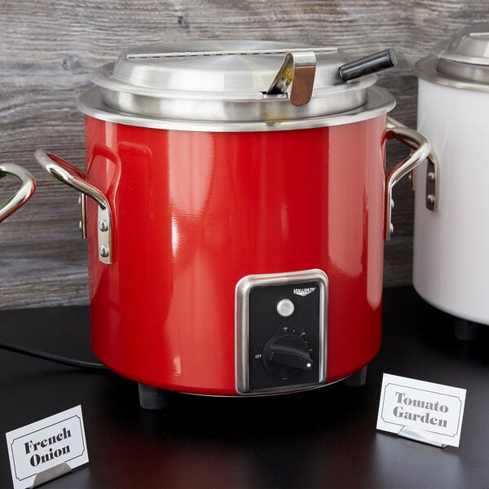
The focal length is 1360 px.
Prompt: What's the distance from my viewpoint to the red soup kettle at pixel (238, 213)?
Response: Approximately 115.3 cm

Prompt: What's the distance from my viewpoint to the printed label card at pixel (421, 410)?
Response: Approximately 120.6 cm

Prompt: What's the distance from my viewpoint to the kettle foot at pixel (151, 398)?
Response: Approximately 125.4 cm

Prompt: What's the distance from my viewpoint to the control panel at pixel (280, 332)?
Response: Approximately 118.1 cm

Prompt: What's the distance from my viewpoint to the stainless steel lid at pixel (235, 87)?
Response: Approximately 113.0 cm

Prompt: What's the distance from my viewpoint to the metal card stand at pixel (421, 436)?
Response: Approximately 121.1 cm

